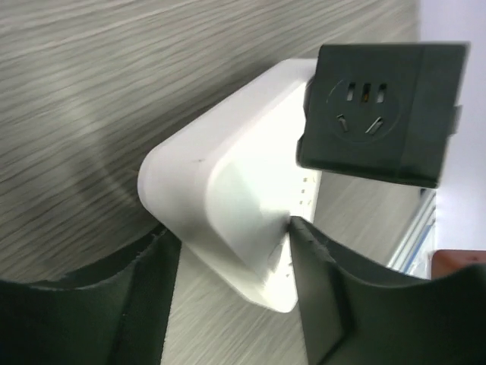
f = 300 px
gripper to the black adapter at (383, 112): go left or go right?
right
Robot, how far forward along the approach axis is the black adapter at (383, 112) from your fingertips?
roughly 1.8 centimetres
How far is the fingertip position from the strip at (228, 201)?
roughly 4.4 centimetres
